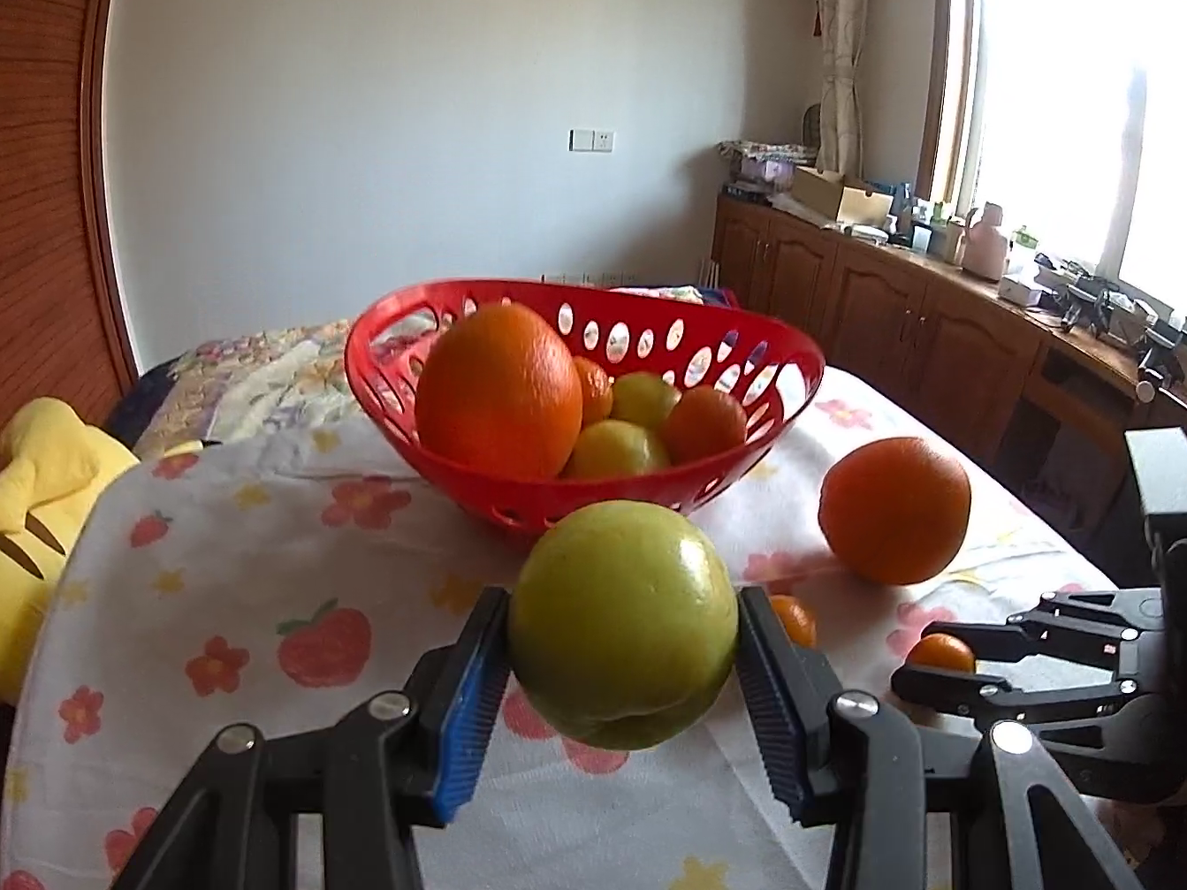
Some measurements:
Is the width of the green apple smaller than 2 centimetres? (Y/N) N
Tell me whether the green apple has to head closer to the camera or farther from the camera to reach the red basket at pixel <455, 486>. Farther
